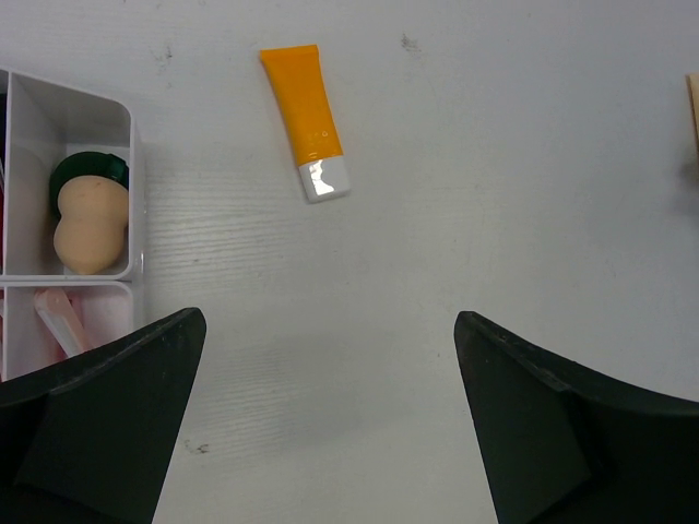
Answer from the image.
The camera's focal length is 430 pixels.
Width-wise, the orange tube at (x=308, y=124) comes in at 0.035 metres.
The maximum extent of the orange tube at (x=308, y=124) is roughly 0.115 metres.
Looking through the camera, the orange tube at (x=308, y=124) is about 0.307 metres away.
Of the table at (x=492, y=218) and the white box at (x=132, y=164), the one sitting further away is the table.
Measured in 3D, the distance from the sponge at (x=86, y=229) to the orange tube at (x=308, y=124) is 0.162 metres.
